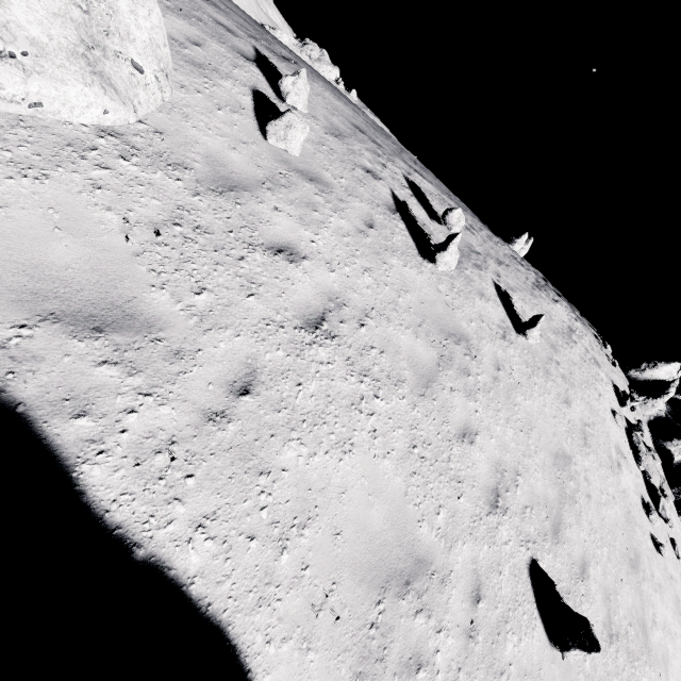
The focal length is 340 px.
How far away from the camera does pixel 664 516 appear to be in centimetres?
1273

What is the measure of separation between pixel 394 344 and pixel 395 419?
126cm

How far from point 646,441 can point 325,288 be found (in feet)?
67.2

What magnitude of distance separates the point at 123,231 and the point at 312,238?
101 inches

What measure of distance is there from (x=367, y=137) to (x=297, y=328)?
23.3 feet

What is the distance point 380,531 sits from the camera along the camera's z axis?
389cm

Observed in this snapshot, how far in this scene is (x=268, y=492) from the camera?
3248mm

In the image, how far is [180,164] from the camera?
4.25 metres

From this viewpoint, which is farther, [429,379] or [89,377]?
[429,379]

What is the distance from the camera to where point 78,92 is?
11.2 ft

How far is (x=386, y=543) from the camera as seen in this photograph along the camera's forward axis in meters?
3.89

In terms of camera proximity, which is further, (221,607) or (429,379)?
(429,379)

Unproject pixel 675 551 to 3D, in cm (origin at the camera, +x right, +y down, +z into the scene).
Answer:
(1265, 799, 1288)

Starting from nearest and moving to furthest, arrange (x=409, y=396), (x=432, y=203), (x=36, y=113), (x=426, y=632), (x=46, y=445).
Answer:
(x=46, y=445) → (x=36, y=113) → (x=426, y=632) → (x=409, y=396) → (x=432, y=203)

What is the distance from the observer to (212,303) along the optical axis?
370 cm

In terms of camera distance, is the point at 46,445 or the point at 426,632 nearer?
the point at 46,445

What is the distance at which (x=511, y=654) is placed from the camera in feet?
14.8

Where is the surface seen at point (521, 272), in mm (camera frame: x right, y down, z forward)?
(7384, -2750, 13859)

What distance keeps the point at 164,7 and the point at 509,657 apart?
11.0m

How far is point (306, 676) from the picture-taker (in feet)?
9.47

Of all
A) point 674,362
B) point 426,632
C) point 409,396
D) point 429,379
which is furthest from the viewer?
point 674,362

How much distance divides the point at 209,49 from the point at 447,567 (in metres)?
8.79

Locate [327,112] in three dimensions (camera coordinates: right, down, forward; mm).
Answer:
(-312, -5363, 8000)
